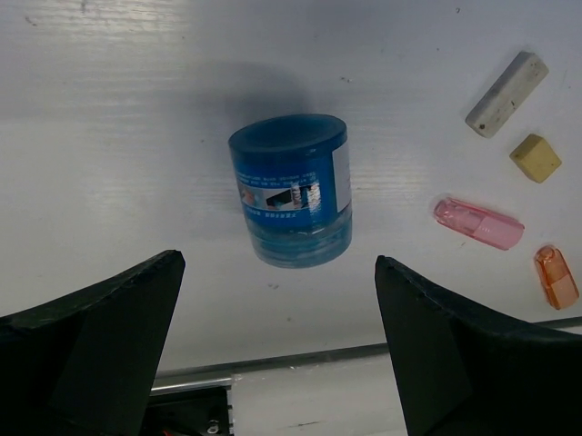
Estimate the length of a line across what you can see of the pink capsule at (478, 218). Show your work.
Physical size ~ 2.5 cm
Endpoints: (472, 237), (483, 208)
Apparent size = sqrt((483 - 472)**2 + (237 - 208)**2) = 31 px
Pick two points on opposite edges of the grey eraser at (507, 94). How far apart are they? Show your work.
Physical size ~ 2.2 cm
Endpoints: (494, 83), (519, 104)
Apparent size = sqrt((519 - 494)**2 + (104 - 83)**2) = 33 px
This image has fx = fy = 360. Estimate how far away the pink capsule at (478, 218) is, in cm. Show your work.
Distance from the camera = focal length * physical size / apparent size = 360 * 2.5 / 31 = 29.0 cm
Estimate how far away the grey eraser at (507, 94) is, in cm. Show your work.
Distance from the camera = focal length * physical size / apparent size = 360 * 2.2 / 33 = 24.0 cm
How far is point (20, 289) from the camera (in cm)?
24.2
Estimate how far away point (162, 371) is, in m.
0.307
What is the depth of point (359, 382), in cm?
35.8
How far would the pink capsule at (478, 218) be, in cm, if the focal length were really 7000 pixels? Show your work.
Distance from the camera = focal length * physical size / apparent size = 7000 * 2.5 / 31 = 564.5 cm
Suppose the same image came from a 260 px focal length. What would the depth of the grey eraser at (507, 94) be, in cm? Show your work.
Distance from the camera = focal length * physical size / apparent size = 260 * 2.2 / 33 = 17.3 cm
